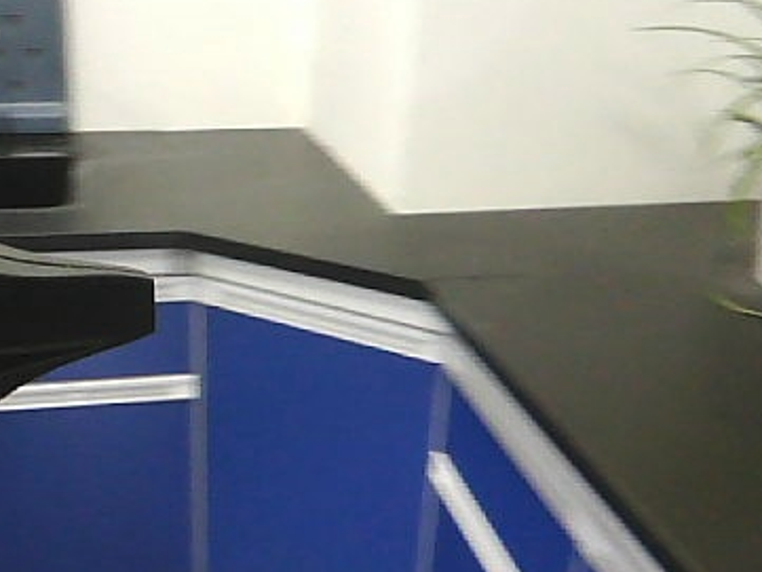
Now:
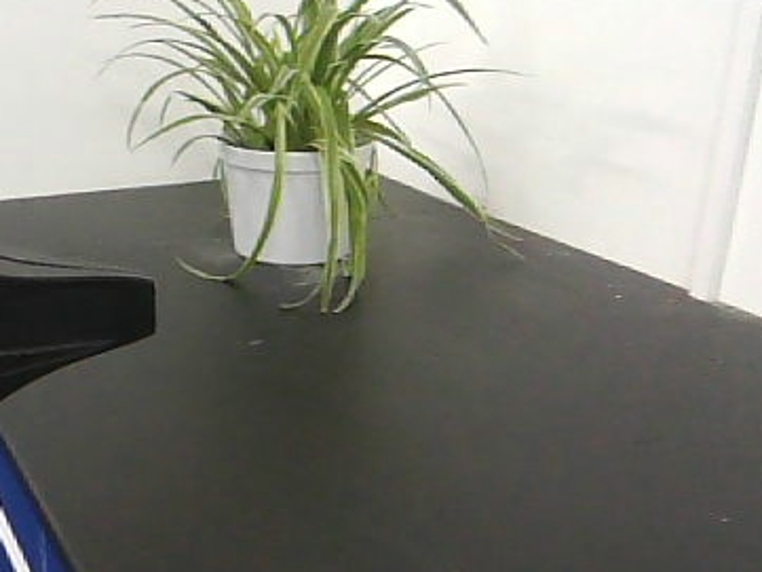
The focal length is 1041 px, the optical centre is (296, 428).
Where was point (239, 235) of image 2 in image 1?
out of view
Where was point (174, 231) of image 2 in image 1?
[686, 255]
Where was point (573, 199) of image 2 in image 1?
out of view
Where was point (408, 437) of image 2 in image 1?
out of view
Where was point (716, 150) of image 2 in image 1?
out of view
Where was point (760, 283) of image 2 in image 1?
out of view
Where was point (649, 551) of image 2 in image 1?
out of view
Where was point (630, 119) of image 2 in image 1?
out of view
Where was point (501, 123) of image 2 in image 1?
out of view
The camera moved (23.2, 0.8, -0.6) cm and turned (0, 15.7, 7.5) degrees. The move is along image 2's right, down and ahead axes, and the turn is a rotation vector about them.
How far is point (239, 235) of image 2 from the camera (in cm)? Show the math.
In image 1: out of view, so can't triangulate
Depth ≈ 120.3 cm
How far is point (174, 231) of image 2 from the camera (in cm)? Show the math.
In image 1: (686, 255)
Lens distortion: small
Corrected for the turn = (686, 255) rotated by (0, -15.7, -7.5) degrees = (361, 236)
Shift in x = 361 − 174 = 187 px
Pixels from centre = 361 − 296 = 65 px
Depth = (focal length × move right − pixels from centre × move ahead) ÷ shift = (1041 × 23.2 − 65 × (-0.6)) ÷ 187 = (24151.2 − (-39)) ÷ 187 = 24190.2 ÷ 187 = 129.4 cm
